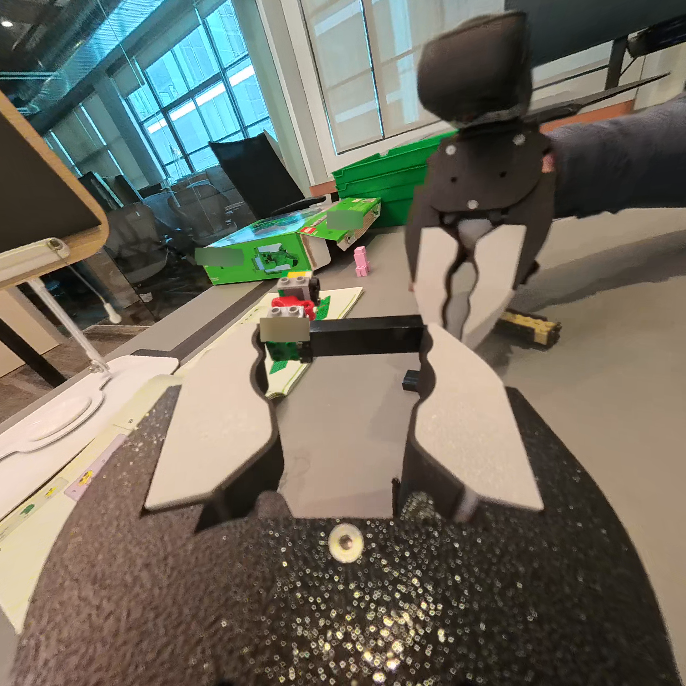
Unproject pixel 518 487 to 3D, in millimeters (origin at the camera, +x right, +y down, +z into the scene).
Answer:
(38, 31, 62)

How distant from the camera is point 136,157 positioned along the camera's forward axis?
4.627 metres

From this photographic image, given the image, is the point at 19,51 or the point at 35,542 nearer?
the point at 35,542

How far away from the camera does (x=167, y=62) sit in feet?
13.182

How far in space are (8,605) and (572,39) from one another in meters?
3.065

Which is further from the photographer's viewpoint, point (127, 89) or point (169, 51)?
point (127, 89)

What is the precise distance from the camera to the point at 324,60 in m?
3.516

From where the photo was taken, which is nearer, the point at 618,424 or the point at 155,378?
the point at 618,424

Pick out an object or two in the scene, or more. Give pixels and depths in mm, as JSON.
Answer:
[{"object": "lego assembly", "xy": [365, 336], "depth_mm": 122}, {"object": "green box", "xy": [267, 256], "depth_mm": 518}, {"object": "grey table", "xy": [593, 389], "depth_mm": 186}]

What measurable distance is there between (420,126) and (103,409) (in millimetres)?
4364

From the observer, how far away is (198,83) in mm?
4072

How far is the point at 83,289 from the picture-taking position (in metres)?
3.486

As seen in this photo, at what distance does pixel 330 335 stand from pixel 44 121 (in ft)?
22.530

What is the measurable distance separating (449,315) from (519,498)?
25.5 centimetres

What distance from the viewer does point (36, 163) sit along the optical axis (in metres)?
0.319

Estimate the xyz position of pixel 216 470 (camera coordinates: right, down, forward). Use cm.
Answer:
(-2.9, 2.9, 6.5)

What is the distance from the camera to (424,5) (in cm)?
292.4

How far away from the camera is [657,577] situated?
113mm
